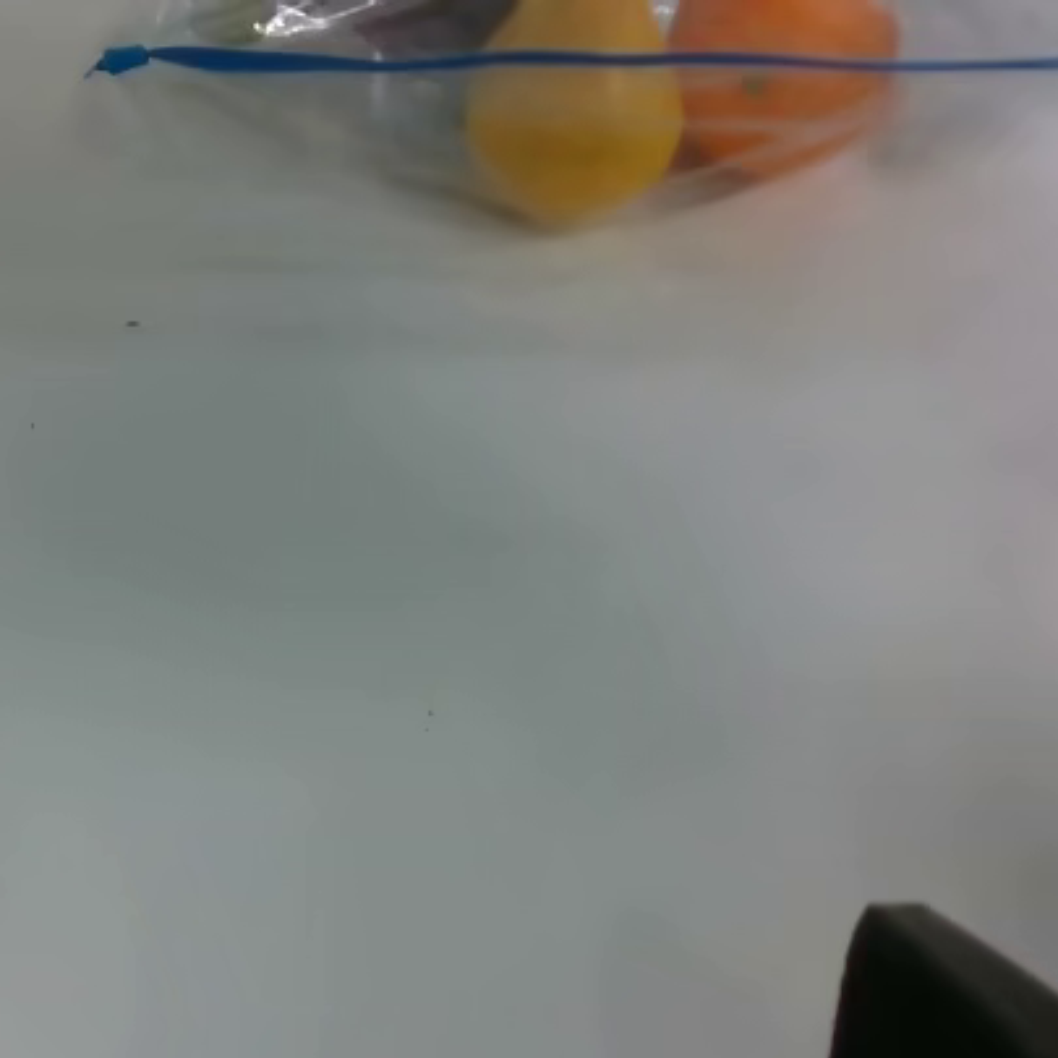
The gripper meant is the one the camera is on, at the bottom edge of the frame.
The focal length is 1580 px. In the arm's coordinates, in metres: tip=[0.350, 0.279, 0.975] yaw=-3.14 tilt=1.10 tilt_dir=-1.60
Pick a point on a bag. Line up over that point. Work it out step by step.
Bag: pixel (544, 79)
Going straight down, the gripper lands: below the image
Gap right in the image ≈ 0.082 m
Gap up in the image ≈ 0.369 m
Image right, in the arm's axes = (cos(yaw), sin(yaw)) = (cos(-3.14), sin(-3.14)) = (-1.000, -0.002)
Image up, in the arm's axes = (-sin(yaw), cos(yaw)) = (0.002, -1.000)
Move = gap right × image right + gap up × image up = 0.082 × (-1.000, -0.002) + 0.369 × (0.002, -1.000) = (-0.081, -0.369) m
Goal = tip + move = (0.350, 0.279) + (-0.081, -0.369) = (0.269, -0.090) m
Distance to move = √((-0.081)² + (-0.369)²) = 0.378 m
Already lined up (within 0.02 m)? 0.378 ≥ 0.02, so no
